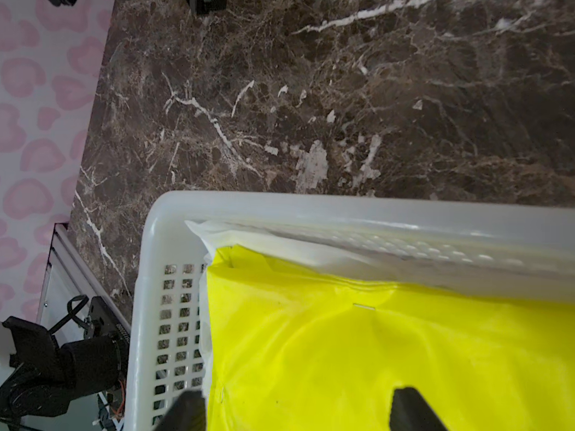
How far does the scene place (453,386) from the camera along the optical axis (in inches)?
6.34

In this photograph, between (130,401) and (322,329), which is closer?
(322,329)

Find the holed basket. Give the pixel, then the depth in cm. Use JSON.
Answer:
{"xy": [453, 217], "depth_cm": 12.9}

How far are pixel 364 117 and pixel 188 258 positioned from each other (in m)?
0.165

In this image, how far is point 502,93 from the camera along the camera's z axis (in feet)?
0.704

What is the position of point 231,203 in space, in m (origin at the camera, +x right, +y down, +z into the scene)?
(-0.031, -0.006, 0.206)

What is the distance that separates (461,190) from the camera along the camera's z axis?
0.748ft

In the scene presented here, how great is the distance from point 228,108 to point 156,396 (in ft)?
0.827

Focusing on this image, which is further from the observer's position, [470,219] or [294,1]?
[294,1]

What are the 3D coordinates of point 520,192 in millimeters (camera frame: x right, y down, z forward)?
(133, -13, 207)

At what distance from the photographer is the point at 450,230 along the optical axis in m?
0.129

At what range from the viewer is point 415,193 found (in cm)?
24.7

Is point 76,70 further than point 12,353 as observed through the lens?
Yes

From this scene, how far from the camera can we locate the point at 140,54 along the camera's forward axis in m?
0.506

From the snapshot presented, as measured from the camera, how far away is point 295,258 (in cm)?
21.9

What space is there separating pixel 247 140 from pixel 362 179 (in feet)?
0.442

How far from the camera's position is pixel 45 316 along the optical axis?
693mm

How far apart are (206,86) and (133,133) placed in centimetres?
16.7
